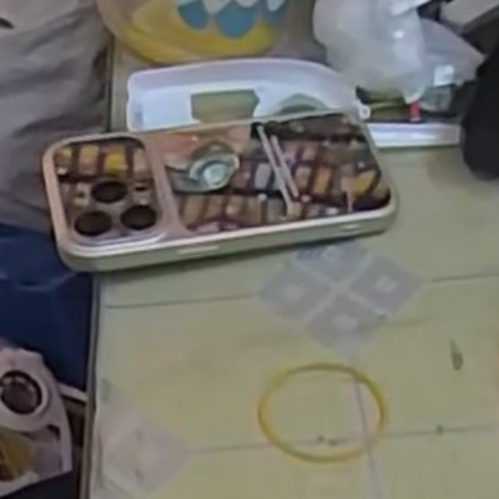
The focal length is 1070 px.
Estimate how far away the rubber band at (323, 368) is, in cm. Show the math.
Endpoints: (255, 412), (388, 412)
Actual size ≈ 5.0 cm
Size in pixels = 388 - 255 = 133 px
Distance from the camera = focal length * actual size / size in pixels = 1070 * 5.0 / 133 = 40.2 cm
